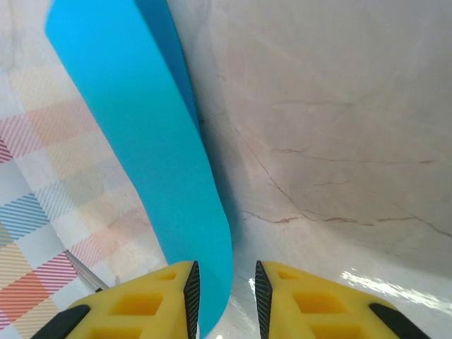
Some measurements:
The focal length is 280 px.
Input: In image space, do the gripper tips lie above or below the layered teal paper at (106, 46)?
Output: below
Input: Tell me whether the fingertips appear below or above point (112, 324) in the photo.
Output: above
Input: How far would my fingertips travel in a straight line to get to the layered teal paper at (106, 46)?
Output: 11.8 cm
